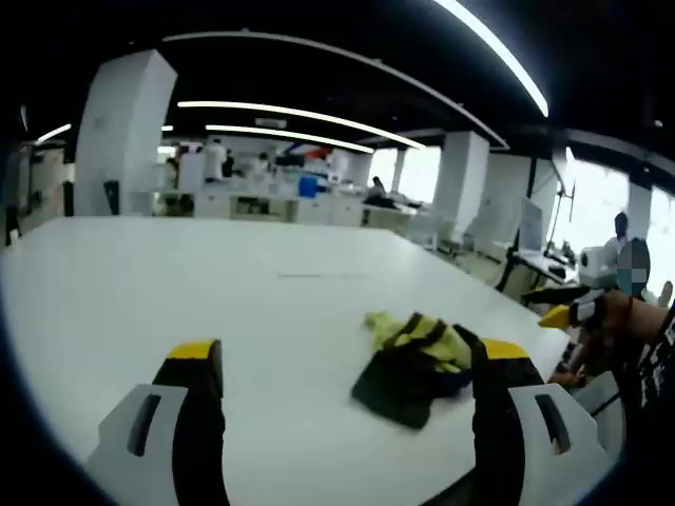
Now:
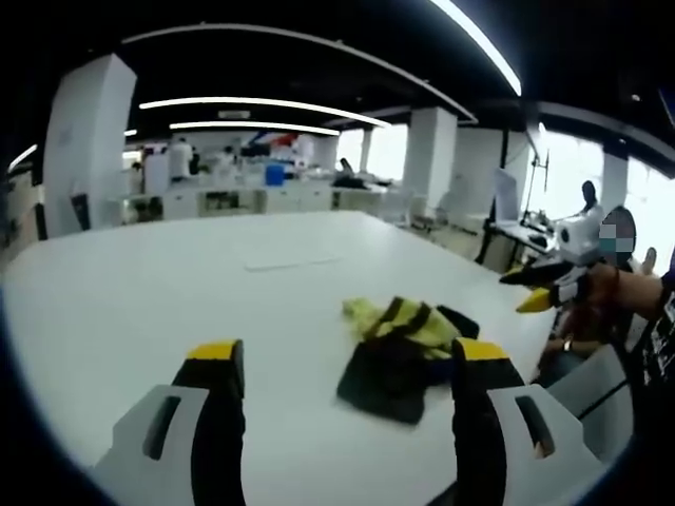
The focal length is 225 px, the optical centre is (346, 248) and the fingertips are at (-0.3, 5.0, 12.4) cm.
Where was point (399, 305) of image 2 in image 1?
[417, 319]
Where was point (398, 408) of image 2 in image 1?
[407, 414]
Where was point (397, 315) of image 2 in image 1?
[415, 329]
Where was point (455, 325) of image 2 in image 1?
[467, 343]
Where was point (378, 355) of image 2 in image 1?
[393, 364]
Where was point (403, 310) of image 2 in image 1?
[421, 324]
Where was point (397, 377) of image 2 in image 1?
[409, 385]
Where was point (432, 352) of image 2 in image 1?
[443, 366]
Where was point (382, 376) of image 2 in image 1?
[395, 384]
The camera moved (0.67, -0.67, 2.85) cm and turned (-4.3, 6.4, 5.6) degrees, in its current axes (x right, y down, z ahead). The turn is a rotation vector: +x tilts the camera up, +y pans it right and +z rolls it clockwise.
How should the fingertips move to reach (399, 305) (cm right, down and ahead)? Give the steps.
Match in image 1: (417, 319)
Lens distortion: too large to triangulate
Depth ≈ 32.3 cm
Right of the camera ≈ 7.9 cm
Down from the camera ≈ 8.5 cm
From the fingertips = (right, down, depth) - fingertips = (7.9, 8.5, 32.3) - (-0.3, 5.0, 12.4) = (8.2, 3.5, 19.9) cm
Between the fingers? no
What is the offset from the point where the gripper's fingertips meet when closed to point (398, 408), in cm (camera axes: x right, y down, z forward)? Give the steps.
Match in image 1: (407, 414)
Lens distortion: too large to triangulate
Depth ≈ 22.1 cm
Right of the camera ≈ 6.4 cm
Down from the camera ≈ 19.8 cm
From the fingertips = (right, down, depth) - fingertips = (6.4, 19.8, 22.1) - (-0.3, 5.0, 12.4) = (6.7, 14.8, 9.7) cm
Between the fingers? no
